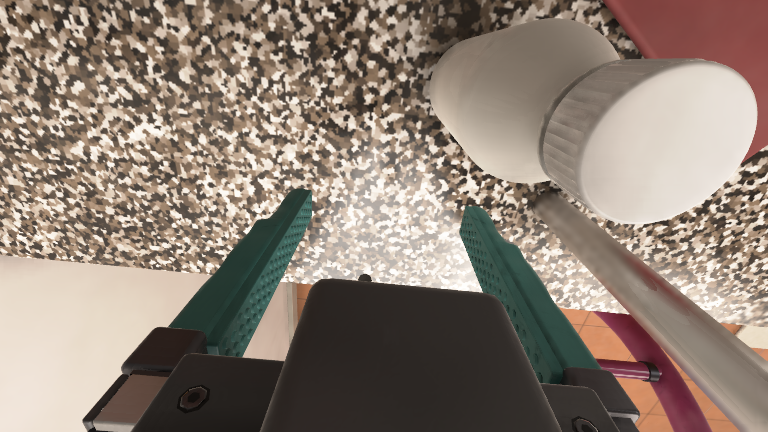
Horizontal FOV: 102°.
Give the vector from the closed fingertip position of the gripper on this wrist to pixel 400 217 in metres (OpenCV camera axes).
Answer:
(0.011, 0.004, 0.077)

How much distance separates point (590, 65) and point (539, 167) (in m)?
0.028

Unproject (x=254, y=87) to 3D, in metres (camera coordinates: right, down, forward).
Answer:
(-0.085, -0.085, 0.205)

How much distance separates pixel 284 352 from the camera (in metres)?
1.374

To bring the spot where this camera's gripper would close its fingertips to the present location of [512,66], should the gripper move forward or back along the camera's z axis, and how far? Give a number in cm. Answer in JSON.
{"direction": "back", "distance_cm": 7.6}

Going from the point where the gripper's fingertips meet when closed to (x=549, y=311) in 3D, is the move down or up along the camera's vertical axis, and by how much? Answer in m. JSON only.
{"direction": "down", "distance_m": 0.032}

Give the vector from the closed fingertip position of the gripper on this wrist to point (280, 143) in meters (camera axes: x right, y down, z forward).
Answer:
(-0.075, -0.049, 0.053)

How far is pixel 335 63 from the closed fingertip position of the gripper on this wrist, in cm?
10.4

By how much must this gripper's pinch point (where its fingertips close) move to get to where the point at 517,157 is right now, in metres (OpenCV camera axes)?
(0.039, -0.016, -0.072)

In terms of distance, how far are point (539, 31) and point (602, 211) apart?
0.203 ft

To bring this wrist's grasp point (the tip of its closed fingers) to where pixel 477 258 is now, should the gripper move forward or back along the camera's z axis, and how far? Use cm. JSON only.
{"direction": "back", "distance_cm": 3.0}

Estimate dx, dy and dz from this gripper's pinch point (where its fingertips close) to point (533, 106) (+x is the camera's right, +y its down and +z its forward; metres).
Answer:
(0.039, -0.027, -0.084)

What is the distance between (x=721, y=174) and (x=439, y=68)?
0.140 meters

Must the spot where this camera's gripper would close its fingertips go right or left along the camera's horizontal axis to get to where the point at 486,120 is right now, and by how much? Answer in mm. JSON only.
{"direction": "right", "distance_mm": 31}

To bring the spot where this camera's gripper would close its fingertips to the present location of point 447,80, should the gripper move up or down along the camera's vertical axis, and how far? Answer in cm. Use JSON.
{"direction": "up", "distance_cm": 5.9}

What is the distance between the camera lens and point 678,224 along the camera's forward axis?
9.58 inches

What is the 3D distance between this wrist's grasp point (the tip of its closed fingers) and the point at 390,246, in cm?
9.4

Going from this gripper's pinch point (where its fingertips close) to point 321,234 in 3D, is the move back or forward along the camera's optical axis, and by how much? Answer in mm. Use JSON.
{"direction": "forward", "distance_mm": 86}

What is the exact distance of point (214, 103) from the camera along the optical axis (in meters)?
0.211

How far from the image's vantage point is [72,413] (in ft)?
1.237
